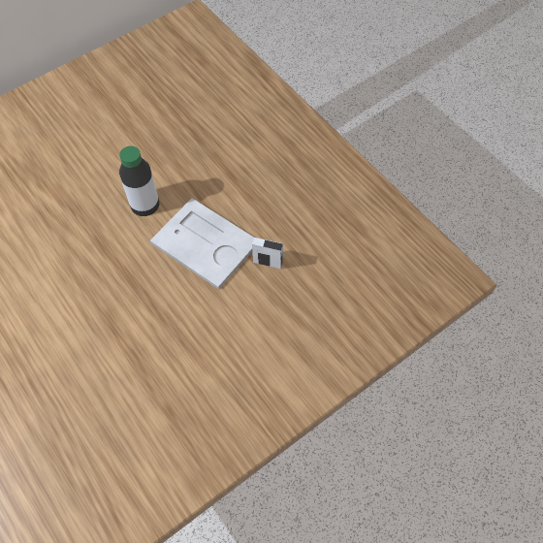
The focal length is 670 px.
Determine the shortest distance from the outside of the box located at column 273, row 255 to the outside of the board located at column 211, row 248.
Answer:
1 cm.
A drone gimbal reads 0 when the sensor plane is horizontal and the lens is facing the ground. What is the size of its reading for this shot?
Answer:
29 deg.
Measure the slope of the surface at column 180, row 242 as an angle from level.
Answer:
0 deg.
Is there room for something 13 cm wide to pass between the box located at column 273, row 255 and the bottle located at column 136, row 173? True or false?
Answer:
True.
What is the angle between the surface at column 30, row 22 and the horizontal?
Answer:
90 deg.
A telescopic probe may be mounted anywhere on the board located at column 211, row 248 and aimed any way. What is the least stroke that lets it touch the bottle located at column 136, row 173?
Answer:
3 cm.
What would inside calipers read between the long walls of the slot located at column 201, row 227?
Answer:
3 cm.
